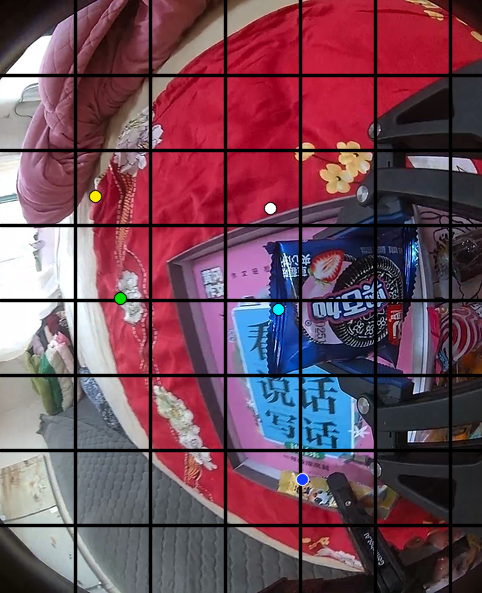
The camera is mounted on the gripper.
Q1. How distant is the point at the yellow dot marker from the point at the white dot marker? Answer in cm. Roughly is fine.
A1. About 36 cm apart.

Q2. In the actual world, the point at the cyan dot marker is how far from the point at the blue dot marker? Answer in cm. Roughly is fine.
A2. I get 18 cm.

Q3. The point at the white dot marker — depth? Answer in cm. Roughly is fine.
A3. That's 17 cm.

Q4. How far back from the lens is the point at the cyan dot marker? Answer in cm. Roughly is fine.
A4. The depth is 10 cm.

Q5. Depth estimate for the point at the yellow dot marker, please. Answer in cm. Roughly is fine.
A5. About 31 cm from the camera.

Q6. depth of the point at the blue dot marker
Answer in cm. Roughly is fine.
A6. Around 16 cm.

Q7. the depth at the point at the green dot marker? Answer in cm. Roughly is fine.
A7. 37 cm, roughly.

